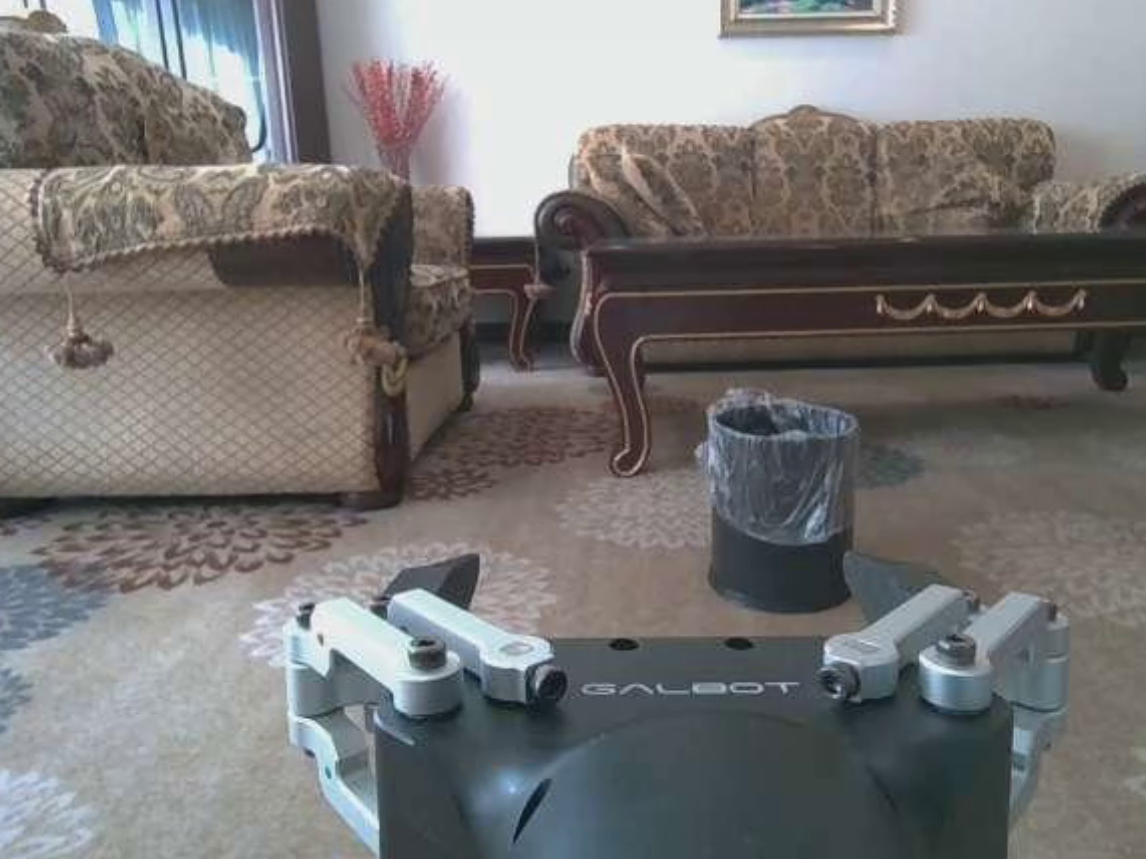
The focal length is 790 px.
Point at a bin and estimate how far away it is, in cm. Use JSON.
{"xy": [781, 500], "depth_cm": 109.6}
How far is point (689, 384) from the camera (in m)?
2.685
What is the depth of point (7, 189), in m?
1.318
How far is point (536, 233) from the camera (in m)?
2.785
